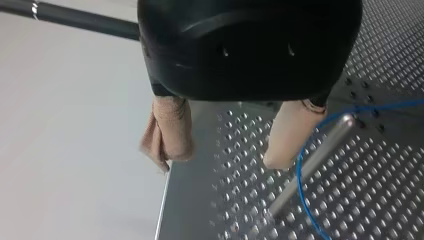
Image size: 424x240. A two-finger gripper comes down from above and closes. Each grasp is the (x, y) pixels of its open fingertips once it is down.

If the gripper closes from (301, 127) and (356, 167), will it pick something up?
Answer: Yes

